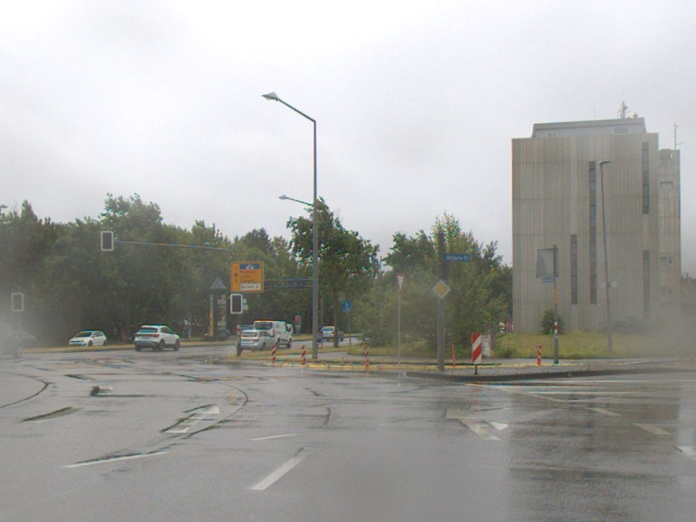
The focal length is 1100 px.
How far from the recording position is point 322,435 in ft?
43.3

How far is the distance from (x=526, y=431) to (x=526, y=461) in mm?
713

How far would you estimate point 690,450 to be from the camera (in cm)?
1220

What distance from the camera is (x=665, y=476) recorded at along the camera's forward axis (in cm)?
1030

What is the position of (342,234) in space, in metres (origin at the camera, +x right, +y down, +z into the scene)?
(-0.38, -1.78, 79.81)

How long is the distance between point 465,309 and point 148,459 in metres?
40.1

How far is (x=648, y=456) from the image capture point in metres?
11.5

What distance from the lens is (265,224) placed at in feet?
183

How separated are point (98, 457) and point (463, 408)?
57.6ft

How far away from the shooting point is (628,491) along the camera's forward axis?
9209 mm

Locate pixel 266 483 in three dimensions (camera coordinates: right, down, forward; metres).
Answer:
(-0.70, 1.84, 9.48)

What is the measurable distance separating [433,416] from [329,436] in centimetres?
1720

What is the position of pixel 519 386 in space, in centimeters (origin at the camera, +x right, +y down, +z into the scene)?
(395, 275, 2494)

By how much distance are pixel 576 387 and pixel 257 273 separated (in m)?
32.6

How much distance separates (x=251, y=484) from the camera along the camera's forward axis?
30.8ft

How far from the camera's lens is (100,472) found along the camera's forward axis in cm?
993

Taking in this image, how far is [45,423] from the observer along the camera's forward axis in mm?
14629
